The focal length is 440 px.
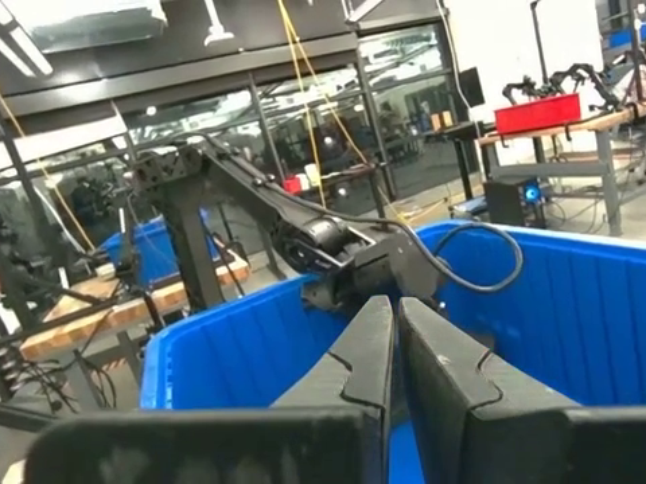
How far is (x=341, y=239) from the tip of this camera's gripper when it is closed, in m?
0.372

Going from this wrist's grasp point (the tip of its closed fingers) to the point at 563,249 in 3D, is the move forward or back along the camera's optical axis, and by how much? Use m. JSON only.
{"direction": "forward", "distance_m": 0.325}

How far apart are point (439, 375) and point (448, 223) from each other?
580mm

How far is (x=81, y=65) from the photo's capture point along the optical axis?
485.9cm

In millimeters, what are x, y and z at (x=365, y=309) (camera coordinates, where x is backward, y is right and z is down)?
(-95, 9, 15)

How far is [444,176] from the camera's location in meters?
5.849

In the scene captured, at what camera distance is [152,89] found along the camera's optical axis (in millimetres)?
5053

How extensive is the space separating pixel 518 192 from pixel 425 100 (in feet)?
9.116

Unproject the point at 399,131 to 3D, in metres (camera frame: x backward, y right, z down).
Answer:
(-5.660, 0.998, -1.450)

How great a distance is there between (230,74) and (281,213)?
204.98 inches

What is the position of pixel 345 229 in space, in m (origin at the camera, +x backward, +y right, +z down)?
(-0.491, 0.026, -0.014)

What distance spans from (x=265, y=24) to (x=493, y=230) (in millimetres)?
5427

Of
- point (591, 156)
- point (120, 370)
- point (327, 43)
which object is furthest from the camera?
point (327, 43)

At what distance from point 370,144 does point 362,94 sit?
63.2 centimetres

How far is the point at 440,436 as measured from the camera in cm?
7.5

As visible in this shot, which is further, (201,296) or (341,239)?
(201,296)

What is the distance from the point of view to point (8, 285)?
5.575ft

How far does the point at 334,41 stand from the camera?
17.766 feet

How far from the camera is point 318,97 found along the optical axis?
5.420 metres

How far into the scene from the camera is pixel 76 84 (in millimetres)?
4867

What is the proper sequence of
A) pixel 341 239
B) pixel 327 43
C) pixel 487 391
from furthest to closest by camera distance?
pixel 327 43, pixel 341 239, pixel 487 391

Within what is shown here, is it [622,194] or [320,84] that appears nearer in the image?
[622,194]

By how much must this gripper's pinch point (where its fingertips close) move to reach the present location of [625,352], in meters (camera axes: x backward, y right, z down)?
(-0.291, 0.272, 0.090)

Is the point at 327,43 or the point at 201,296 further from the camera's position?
the point at 327,43

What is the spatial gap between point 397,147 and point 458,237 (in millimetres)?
5272

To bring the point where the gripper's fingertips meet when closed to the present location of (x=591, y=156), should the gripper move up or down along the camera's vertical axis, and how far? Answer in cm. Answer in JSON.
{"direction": "up", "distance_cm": 70.7}

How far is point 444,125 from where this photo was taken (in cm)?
471.3
